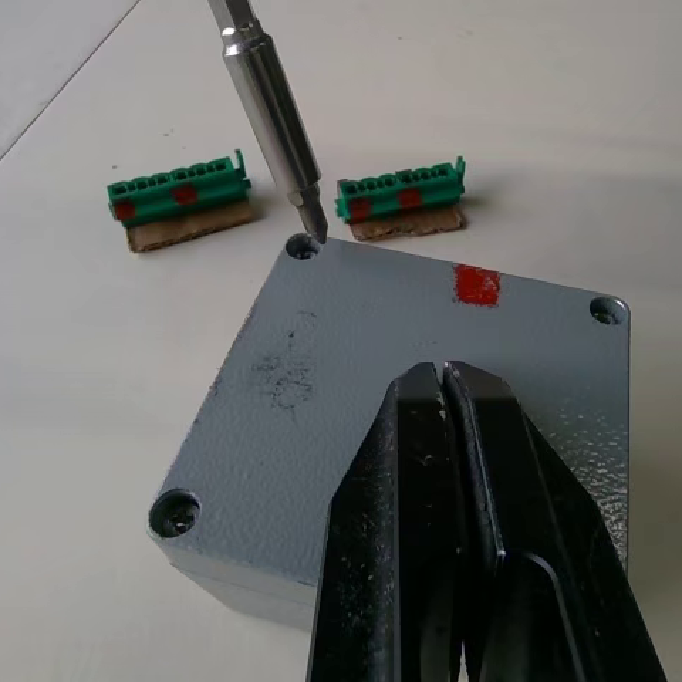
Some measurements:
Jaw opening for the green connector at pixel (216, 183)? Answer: 0.6 inches.
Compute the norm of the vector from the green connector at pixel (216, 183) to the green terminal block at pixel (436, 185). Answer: 3.1 inches.
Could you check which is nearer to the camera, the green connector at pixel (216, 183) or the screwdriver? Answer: The screwdriver.
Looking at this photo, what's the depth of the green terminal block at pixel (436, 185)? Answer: 8.0 inches.
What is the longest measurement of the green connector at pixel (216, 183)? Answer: 1.9 inches.
